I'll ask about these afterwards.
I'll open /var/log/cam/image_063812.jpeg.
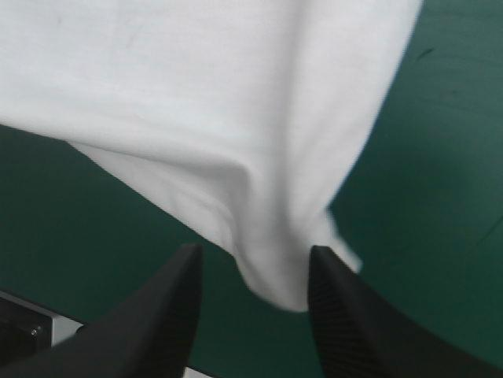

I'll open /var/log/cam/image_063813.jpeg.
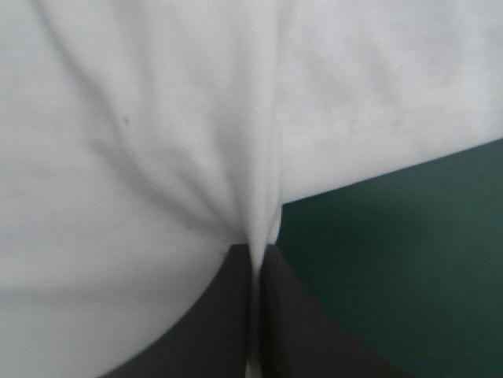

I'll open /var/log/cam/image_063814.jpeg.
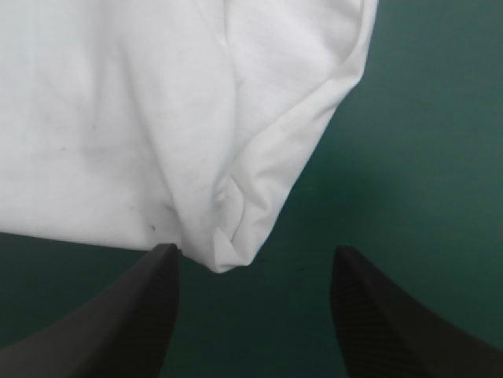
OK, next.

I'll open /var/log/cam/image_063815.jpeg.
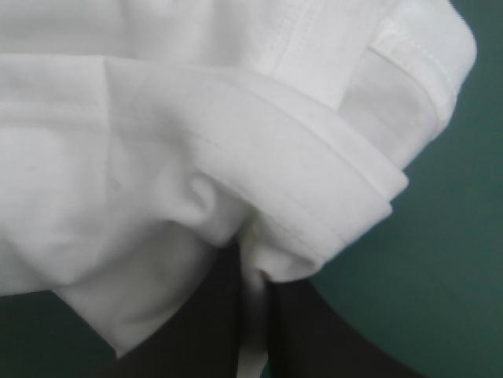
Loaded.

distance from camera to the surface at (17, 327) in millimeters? Roughly 175 millimetres.
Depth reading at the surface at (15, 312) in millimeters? Roughly 174 millimetres.
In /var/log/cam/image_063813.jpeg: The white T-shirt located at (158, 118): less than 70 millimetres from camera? Nope.
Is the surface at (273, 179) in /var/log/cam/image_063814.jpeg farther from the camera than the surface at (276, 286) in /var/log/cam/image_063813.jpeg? Yep.
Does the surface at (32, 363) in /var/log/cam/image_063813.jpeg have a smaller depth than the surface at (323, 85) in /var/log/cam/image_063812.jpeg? Nope.
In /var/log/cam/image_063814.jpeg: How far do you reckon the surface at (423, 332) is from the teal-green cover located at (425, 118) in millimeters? Roughly 116 millimetres.
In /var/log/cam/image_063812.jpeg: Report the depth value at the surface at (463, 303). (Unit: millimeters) Roughly 160 millimetres.
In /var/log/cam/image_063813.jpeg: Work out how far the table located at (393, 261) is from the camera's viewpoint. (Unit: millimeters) Roughly 155 millimetres.
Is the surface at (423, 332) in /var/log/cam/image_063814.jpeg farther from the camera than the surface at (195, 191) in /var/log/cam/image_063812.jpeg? Nope.
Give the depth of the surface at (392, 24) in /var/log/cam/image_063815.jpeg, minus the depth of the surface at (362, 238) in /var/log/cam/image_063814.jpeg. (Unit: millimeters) -58 millimetres.
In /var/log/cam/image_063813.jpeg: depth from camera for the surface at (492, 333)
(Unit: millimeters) Roughly 155 millimetres.
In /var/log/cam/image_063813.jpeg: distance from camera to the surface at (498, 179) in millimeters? Roughly 145 millimetres.
